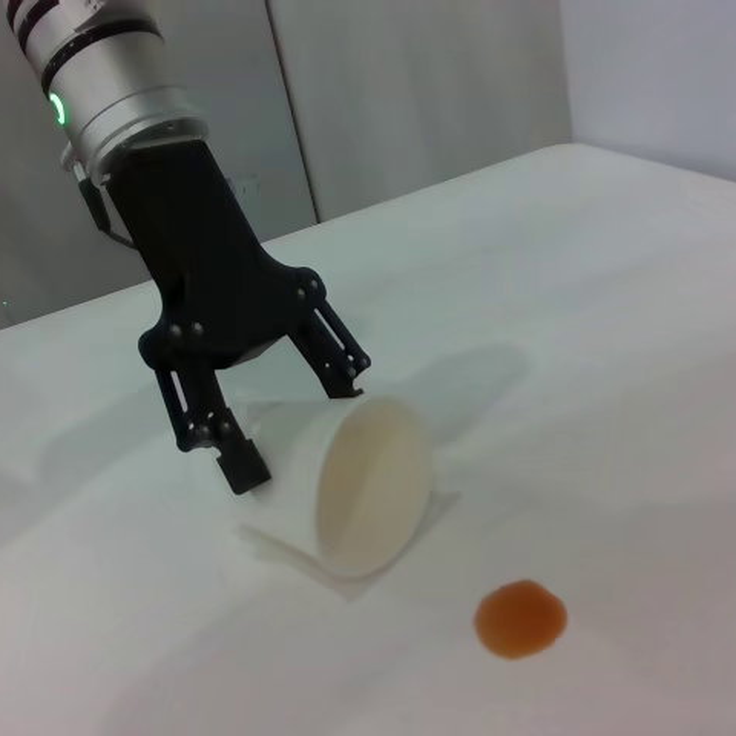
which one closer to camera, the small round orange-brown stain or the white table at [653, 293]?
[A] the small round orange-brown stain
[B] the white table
A

